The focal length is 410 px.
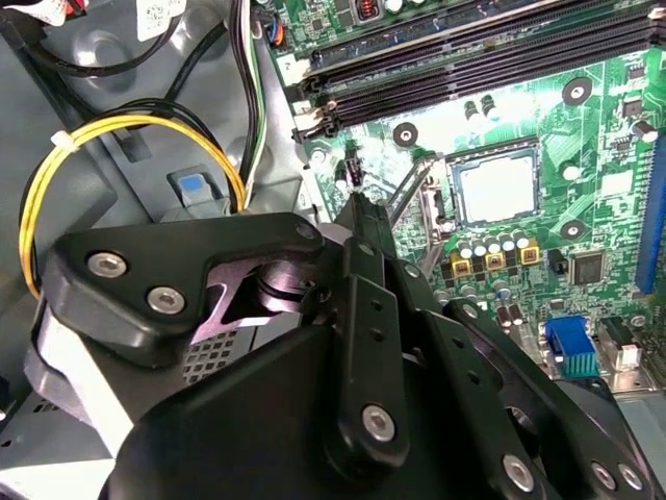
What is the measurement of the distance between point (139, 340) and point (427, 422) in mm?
54

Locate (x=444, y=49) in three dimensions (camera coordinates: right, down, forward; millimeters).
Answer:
(46, -81, 168)

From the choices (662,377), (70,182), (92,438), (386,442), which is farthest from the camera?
(662,377)

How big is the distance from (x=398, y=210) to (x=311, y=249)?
0.11 metres

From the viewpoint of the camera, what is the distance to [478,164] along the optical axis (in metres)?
0.20

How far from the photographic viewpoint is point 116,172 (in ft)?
0.76

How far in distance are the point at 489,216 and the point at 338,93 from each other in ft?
0.32

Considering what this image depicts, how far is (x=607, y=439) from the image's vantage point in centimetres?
8.9

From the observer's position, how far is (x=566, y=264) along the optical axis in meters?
0.23

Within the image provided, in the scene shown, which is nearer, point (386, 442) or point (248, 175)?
point (386, 442)

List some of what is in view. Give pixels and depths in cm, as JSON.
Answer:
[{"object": "thin metal lever", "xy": [408, 195], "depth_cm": 21.2}, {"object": "socket", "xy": [443, 204], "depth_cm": 21.6}]

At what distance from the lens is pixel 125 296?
2.71 inches

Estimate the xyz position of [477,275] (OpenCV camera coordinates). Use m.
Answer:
(0.086, 0.017, 0.244)

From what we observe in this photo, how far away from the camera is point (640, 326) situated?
252 millimetres

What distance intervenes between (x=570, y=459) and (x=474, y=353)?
0.03m

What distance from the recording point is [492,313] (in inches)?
10.28

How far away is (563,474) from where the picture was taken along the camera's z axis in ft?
0.26

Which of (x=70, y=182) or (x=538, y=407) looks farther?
(x=70, y=182)
